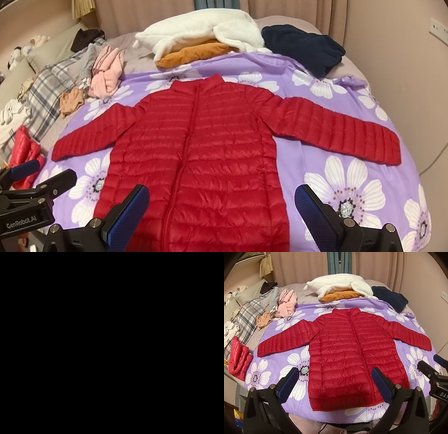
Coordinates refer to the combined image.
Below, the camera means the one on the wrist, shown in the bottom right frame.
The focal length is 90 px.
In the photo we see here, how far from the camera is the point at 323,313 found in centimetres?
59.4

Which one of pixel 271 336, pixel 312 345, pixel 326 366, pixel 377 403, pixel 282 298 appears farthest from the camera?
pixel 282 298

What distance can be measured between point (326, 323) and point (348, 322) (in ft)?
0.42

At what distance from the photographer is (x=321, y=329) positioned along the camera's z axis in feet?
1.45

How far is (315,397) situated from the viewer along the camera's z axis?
243mm

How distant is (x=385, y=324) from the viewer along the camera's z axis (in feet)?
1.48

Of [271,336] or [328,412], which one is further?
[271,336]

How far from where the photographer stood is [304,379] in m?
0.30

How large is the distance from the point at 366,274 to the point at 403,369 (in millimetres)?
1396

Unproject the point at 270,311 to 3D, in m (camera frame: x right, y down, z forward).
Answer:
(-0.584, -0.282, 0.549)

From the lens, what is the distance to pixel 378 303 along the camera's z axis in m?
0.57

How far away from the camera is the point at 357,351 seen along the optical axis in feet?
1.11

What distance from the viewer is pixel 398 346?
1.209 ft

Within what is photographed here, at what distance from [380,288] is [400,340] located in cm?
48.7

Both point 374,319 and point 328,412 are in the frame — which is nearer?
point 328,412

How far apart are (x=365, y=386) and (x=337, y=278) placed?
0.72 metres

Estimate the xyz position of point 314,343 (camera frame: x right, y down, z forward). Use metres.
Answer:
(-0.098, -0.001, 0.387)
